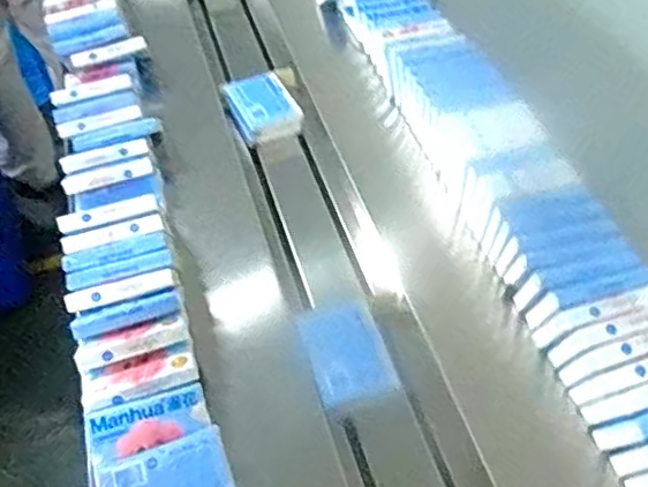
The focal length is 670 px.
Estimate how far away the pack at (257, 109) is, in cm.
109.7
